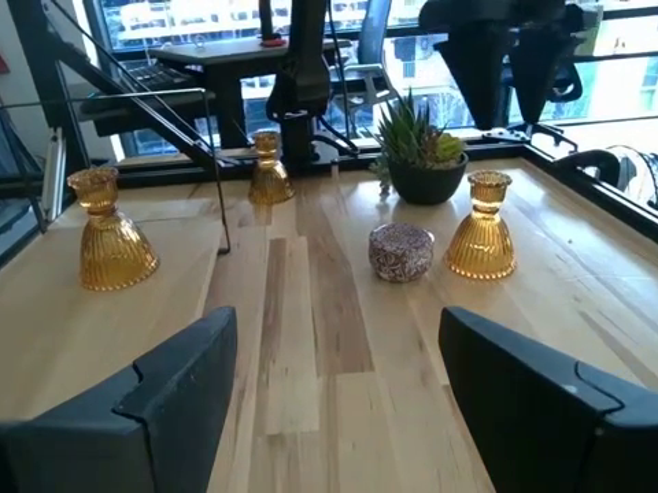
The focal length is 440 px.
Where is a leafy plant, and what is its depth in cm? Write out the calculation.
Pixel: (416, 144)
Endpoints: (398, 99), (421, 168)
Size in pixels = √((421 − 398)² + (168 − 99)²) = 73 px
Actual size ≈ 9.2 cm
Distance from the camera = focal length × actual size / size in pixels = 440 × 9.2 / 73 = 55.5 cm
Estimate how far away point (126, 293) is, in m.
0.367
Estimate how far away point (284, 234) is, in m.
0.543
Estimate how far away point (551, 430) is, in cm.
6.6
